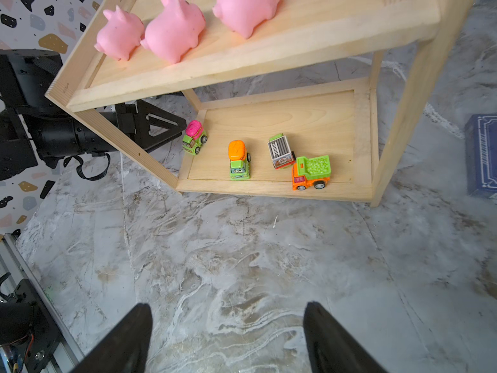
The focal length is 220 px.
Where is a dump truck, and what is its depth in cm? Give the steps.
Location: (311, 170)
Edges: (292, 173), (330, 172)
Apparent size = sqrt((330 - 292)^2 + (173 - 172)^2) = 38 px
Real size: about 4.4 cm
Depth = focal length * real size / apparent size = 220 * 4.4 / 38 = 25.5 cm
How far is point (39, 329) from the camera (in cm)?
39.3
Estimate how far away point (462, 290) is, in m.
0.207
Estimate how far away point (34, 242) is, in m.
0.527
